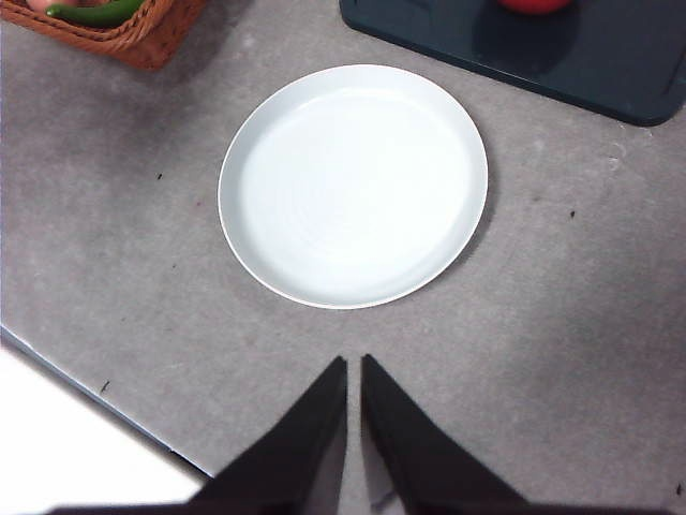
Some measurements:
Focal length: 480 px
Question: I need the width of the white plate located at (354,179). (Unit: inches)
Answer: The real-world width of the white plate located at (354,179) is close to 7.3 inches.

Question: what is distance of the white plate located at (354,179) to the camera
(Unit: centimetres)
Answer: Looking through the camera, the white plate located at (354,179) is about 34.8 centimetres away.

